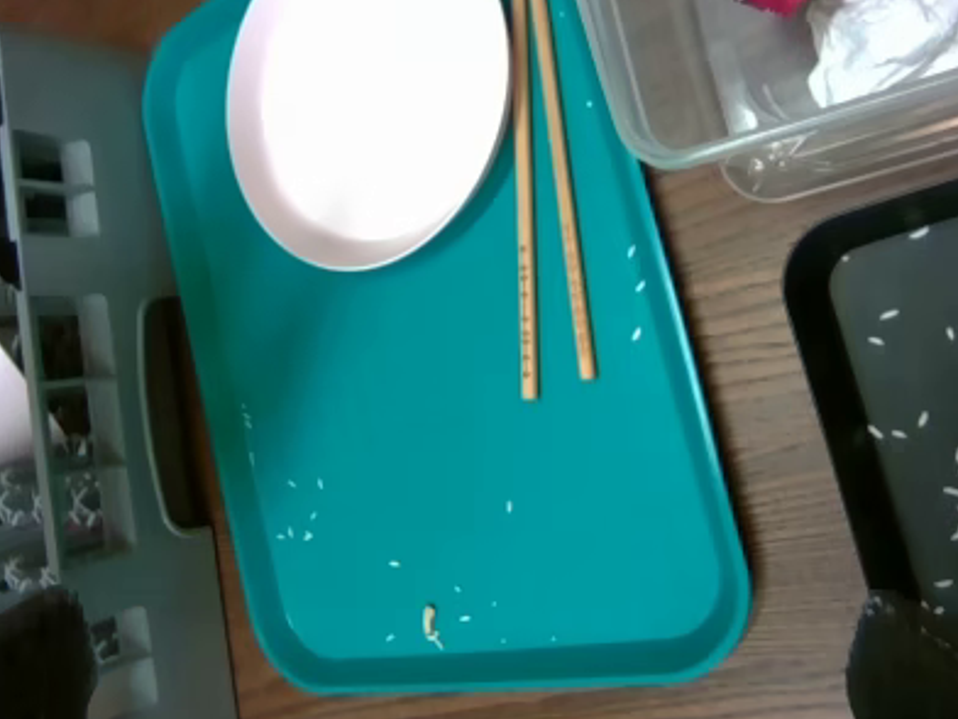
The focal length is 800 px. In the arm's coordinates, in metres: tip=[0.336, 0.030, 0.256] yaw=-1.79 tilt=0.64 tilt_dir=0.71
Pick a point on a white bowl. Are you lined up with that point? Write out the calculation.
White bowl: pixel (372, 55)
Going straight down, the gripper lands at: (806, 395)
Error right in the picture ~ -0.218 m
Error up in the picture ~ 0.168 m
Picture right, in the arm's axes = (cos(yaw), sin(yaw)) = (cos(-1.79), sin(-1.79)) = (-0.217, -0.976)
Picture up, in the arm's axes = (-sin(yaw), cos(yaw)) = (0.976, -0.217)
Move = error right * picture right + error up * picture up = -0.218 * (-0.217, -0.976) + 0.168 * (0.976, -0.217) = (0.211, 0.176) m
New position = tip + move = (0.336, 0.030) + (0.211, 0.176) = (0.547, 0.206) m
Distance to move = sqrt(0.211**2 + 0.176**2) = 0.275 m
Lined up (within 0.02 m)? 0.275 >= 0.02, so no
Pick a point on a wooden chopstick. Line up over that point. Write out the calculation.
Wooden chopstick: pixel (548, 55)
Going straight down, the gripper lands at: (806, 395)
Error right in the picture ~ -0.116 m
Error up in the picture ~ 0.152 m
Picture right, in the arm's axes = (cos(yaw), sin(yaw)) = (cos(-1.79), sin(-1.79)) = (-0.217, -0.976)
Picture up, in the arm's axes = (-sin(yaw), cos(yaw)) = (0.976, -0.217)
Move = error right * picture right + error up * picture up = -0.116 * (-0.217, -0.976) + 0.152 * (0.976, -0.217) = (0.174, 0.080) m
New position = tip + move = (0.336, 0.030) + (0.174, 0.080) = (0.510, 0.110) m
Distance to move = sqrt(0.174**2 + 0.080**2) = 0.192 m
Already lined up (within 0.02 m)? 0.192 >= 0.02, so no
